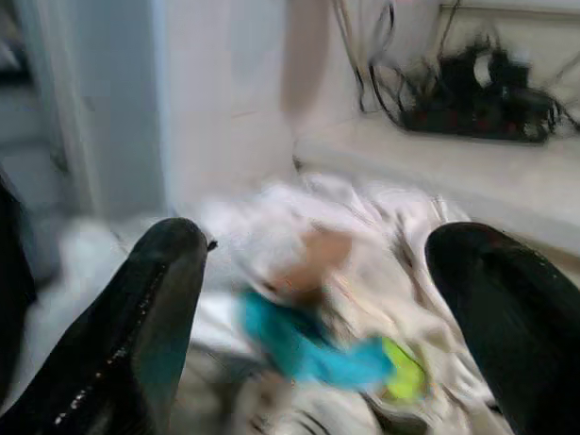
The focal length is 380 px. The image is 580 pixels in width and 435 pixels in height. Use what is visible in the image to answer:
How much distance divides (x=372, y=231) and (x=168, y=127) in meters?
0.22

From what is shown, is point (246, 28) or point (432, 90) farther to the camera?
point (432, 90)

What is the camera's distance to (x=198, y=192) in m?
0.42

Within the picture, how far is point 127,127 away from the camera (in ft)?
1.25

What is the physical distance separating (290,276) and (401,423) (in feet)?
0.32

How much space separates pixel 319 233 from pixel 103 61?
287 mm

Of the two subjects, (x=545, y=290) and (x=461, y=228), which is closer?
(x=545, y=290)

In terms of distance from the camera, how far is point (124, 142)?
39.3 centimetres

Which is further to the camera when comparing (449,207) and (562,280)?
(449,207)

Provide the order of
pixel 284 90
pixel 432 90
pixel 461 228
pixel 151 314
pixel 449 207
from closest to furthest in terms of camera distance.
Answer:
1. pixel 151 314
2. pixel 461 228
3. pixel 449 207
4. pixel 284 90
5. pixel 432 90

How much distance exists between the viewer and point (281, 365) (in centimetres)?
20.5

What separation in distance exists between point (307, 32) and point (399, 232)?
1.062 feet

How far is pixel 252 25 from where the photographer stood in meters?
0.40

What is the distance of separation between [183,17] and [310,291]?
274mm

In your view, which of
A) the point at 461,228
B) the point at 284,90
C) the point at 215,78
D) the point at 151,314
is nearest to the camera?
the point at 151,314

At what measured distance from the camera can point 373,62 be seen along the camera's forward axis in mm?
624

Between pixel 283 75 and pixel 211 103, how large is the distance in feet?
0.41

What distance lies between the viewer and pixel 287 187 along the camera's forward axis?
0.910 ft

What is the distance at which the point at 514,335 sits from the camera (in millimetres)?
70

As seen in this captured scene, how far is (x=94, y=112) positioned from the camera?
403mm

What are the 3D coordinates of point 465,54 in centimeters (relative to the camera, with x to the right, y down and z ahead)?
(34.7, -32.3, 74.9)

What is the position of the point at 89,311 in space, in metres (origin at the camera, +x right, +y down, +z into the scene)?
(-0.034, 0.016, 0.065)

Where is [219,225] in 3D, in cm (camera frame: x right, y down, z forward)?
(-4.2, 0.4, 22.3)
